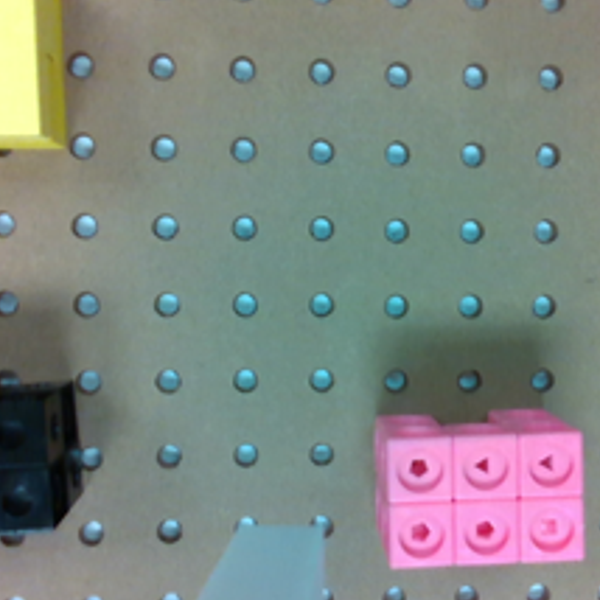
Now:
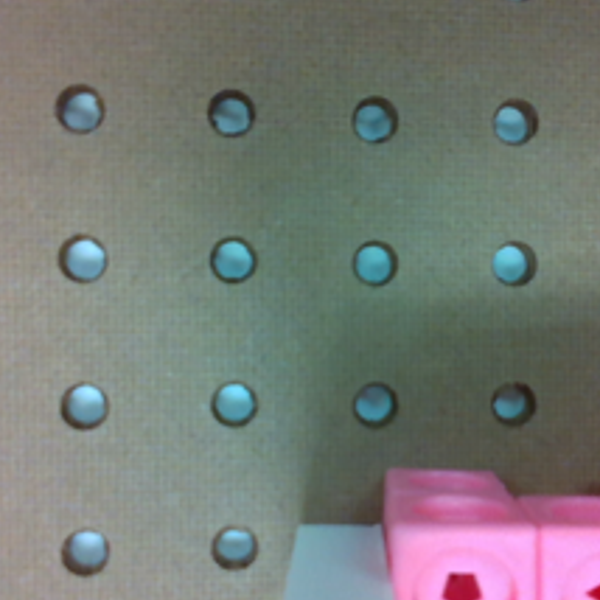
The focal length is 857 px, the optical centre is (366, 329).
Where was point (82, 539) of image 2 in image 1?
[243, 448]
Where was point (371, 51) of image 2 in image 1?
[395, 194]
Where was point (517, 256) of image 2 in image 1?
[473, 301]
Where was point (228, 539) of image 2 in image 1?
[318, 450]
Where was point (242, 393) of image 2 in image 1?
[325, 374]
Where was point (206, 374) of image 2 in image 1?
[307, 364]
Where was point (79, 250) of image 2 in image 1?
[243, 299]
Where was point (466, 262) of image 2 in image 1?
[444, 306]
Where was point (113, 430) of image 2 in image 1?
[260, 393]
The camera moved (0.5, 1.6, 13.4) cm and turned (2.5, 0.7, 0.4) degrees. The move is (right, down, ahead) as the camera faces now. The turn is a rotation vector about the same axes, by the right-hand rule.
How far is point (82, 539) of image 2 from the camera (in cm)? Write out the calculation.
Match in image 1: (243, 448)
Lens distortion: small
With the camera's turn undone = (243, 448) rotated by (-2.5, -0.7, -0.4) degrees = (232, 488)
Parallax in x = 232 - 82 = 150 px
Pixels from centre = 232 - 366 = -134 px
Depth = (focal length × move right - pixels from centre × move ahead) / parallax = (857 × 0.5 - (-134) × 13.4) / 150 = (428.5 - (-1795.6)) / 150 = 2224.1 / 150 = 14.8 cm
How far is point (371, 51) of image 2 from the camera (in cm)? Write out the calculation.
Match in image 1: (395, 194)
Lens distortion: small
With the camera's turn undone = (395, 194) rotated by (-2.5, -0.7, -0.4) degrees = (384, 232)
Parallax in y = 232 - 51 = 181 px
Pixels from centre = 232 - 329 = -97 px
Depth = (focal length × move down - pixels from centre × move ahead) / parallax = (857 × 1.6 - (-97) × 13.4) / 181 = (1371.2 - (-1299.8)) / 181 = 2671 / 181 = 14.8 cm
